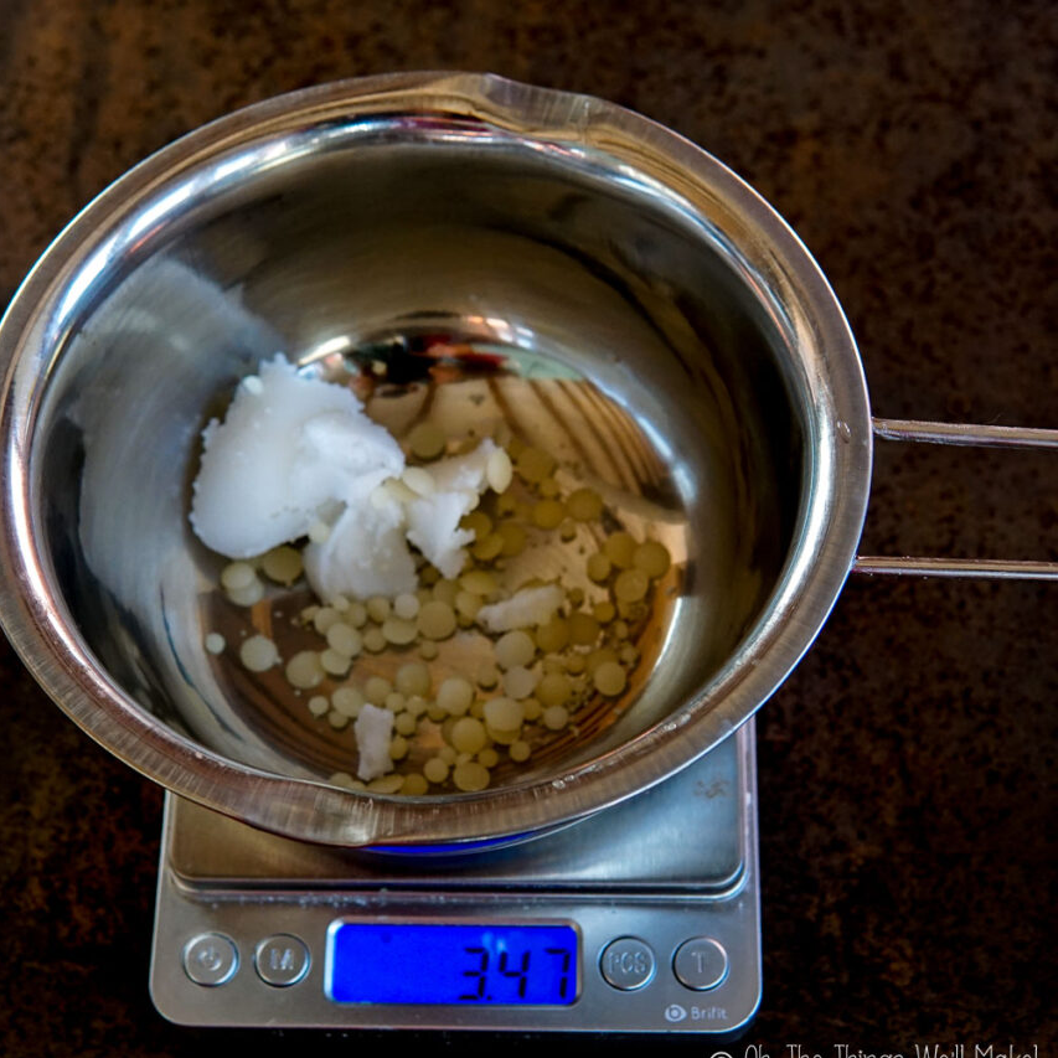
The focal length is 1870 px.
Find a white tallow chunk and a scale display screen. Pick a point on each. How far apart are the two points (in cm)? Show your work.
White tallow chunk: at (330, 488), depth ≈ 34.1 cm
Scale display screen: at (454, 963), depth ≈ 31.1 cm
Difference across the image ≈ 8.3 cm
Depth difference = 34.1 − 31.1 = 3.0 cm
Total distance = √(difference across the image² + depth difference²) = √(8.3² + 3.0²) = 8.8 cm
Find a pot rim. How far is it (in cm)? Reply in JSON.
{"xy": [360, 809], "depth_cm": 27.1}
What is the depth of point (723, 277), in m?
0.311
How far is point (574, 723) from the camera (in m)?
0.329
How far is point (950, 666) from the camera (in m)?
0.353
